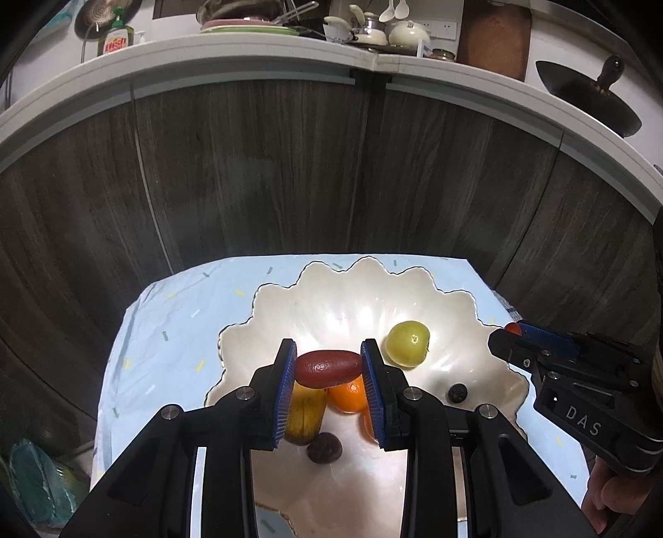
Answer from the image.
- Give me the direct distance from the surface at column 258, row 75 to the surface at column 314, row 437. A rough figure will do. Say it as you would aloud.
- forty-six centimetres
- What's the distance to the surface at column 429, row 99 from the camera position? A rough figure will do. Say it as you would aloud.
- thirty-five centimetres
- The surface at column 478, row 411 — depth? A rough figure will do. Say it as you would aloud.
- six centimetres
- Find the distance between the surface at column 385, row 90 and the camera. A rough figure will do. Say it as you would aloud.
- forty centimetres
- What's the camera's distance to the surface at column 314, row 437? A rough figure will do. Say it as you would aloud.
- eighteen centimetres
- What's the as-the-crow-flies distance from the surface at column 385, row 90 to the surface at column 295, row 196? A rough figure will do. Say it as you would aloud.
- thirty centimetres
